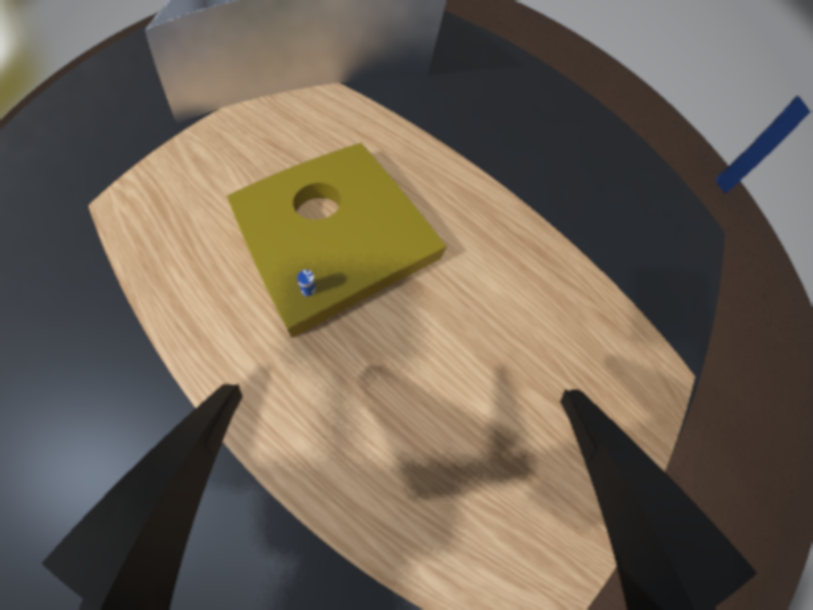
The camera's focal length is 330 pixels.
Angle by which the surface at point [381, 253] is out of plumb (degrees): 90
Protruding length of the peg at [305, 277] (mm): 12
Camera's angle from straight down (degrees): 24
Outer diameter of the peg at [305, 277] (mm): 7
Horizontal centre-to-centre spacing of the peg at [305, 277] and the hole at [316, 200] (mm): 51
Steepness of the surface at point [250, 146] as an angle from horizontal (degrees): 0
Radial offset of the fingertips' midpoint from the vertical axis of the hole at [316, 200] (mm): 108
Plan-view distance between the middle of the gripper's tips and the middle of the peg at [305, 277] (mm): 62
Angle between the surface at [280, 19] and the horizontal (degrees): 90
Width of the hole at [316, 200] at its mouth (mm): 25
